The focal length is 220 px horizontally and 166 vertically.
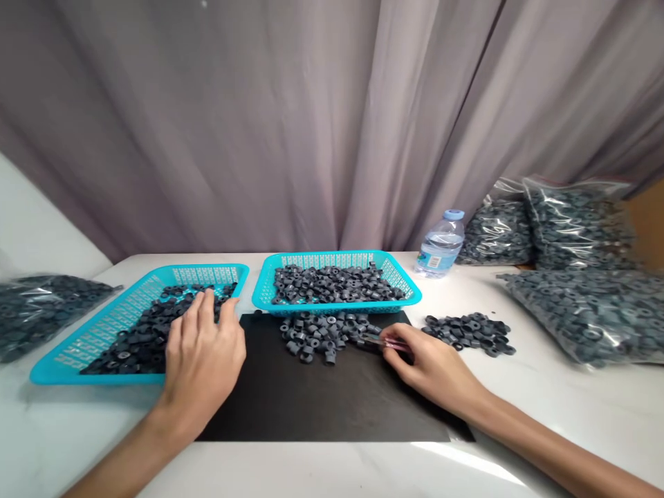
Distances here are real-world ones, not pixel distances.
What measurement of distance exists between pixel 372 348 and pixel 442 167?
18.23 inches

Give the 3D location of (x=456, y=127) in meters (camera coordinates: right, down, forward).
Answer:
(0.221, -0.288, 0.421)

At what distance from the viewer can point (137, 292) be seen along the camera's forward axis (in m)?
0.375

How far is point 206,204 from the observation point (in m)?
0.512

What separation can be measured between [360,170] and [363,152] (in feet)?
0.132

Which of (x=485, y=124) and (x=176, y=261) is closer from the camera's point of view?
(x=485, y=124)

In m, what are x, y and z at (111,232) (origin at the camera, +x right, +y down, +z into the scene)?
(-0.589, -0.057, 0.530)

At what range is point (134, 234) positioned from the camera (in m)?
0.545

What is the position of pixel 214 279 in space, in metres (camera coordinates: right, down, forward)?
(-0.258, 0.090, 0.459)

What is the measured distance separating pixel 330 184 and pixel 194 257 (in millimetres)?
465

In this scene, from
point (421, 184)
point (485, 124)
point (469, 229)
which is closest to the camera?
point (485, 124)

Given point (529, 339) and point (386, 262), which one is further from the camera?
point (386, 262)

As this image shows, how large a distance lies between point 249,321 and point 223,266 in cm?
16.4

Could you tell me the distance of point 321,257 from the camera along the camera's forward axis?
0.513m

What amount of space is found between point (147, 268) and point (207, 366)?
52.5 cm

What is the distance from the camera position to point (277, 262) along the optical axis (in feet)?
1.630

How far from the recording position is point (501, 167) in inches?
18.87

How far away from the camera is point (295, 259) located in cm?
50.4

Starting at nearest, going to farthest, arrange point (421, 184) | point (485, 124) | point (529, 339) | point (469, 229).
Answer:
point (529, 339) → point (485, 124) → point (421, 184) → point (469, 229)

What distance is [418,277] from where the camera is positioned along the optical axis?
51.2 centimetres

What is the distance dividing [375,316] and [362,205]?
311 millimetres

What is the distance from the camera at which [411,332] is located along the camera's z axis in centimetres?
29.9

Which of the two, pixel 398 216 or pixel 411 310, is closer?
pixel 411 310
